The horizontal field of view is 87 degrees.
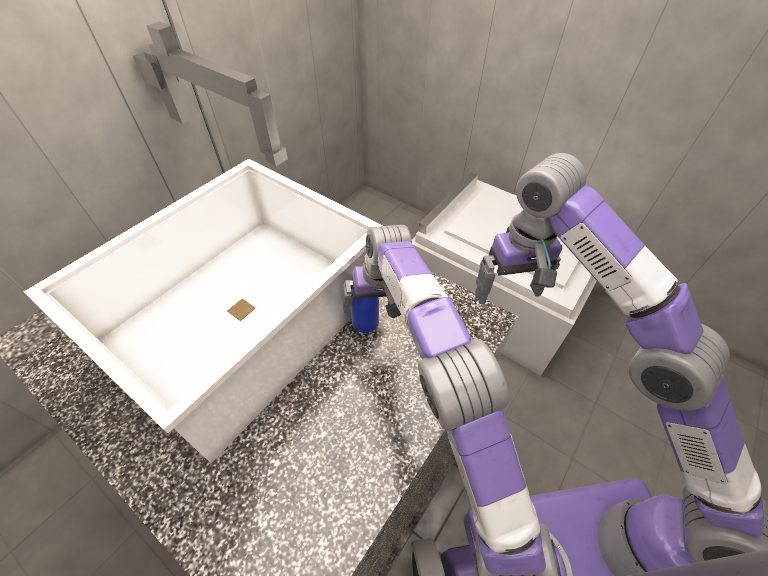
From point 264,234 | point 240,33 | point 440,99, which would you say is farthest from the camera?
point 440,99

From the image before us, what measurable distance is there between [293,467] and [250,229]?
688 mm

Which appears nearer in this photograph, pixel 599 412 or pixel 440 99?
pixel 599 412

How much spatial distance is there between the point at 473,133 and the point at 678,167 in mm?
903

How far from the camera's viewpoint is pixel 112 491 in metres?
1.563

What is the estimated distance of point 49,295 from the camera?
805mm

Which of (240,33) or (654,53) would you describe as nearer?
(654,53)

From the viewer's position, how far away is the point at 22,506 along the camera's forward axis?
1.528 m

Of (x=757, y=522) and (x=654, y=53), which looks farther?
(x=654, y=53)

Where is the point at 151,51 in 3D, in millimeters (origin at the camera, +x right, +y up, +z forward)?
(-726, 739, 1259)

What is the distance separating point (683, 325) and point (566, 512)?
495 millimetres

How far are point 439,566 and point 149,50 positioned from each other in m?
1.802

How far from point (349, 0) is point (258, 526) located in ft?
7.168

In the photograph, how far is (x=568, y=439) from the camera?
1701 mm

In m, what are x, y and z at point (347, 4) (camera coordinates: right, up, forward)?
(-0.176, 1.367, 1.943)

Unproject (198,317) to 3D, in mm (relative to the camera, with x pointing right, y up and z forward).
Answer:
(-457, -73, 992)

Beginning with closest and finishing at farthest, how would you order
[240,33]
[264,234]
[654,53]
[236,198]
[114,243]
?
1. [114,243]
2. [236,198]
3. [264,234]
4. [654,53]
5. [240,33]

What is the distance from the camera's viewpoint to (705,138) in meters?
1.498

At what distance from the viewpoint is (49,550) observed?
56.67 inches

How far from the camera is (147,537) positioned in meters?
1.467

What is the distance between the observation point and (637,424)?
1743 mm

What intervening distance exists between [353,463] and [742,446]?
2.052 ft

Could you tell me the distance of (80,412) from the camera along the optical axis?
2.848 ft
